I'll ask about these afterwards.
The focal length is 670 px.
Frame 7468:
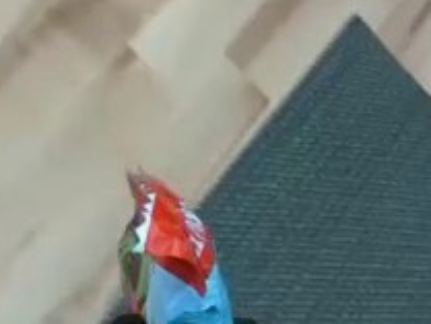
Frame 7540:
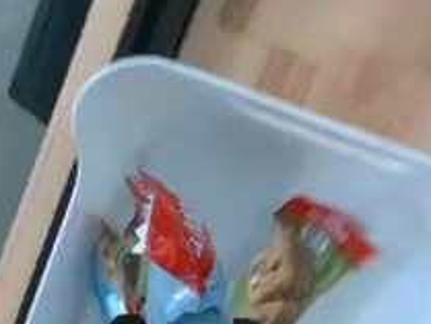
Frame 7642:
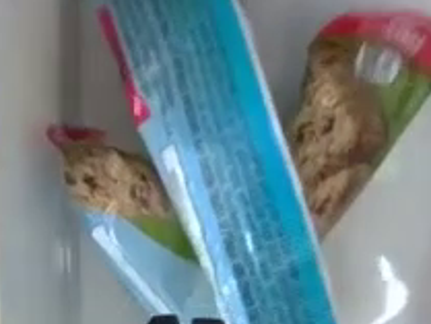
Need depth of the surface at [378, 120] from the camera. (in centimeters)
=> 16.4 centimeters.
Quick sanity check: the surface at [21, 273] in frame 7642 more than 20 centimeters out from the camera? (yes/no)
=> No.
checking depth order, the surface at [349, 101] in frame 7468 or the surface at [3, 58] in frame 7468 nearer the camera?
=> The surface at [3, 58] in frame 7468.
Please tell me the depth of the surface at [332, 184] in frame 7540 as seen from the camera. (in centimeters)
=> 25.3 centimeters.
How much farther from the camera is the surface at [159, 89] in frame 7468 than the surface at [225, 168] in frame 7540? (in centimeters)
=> 13.4 centimeters.
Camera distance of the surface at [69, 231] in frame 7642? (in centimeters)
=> 17.5 centimeters.
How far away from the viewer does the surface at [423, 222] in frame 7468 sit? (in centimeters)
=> 46.6 centimeters.
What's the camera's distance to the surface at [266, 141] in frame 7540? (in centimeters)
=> 25.1 centimeters.
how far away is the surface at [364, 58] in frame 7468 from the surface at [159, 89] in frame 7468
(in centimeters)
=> 15.5 centimeters.
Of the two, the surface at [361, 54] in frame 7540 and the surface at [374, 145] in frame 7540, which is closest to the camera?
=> The surface at [374, 145] in frame 7540.
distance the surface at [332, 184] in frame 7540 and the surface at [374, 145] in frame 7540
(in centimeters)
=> 6.6 centimeters.
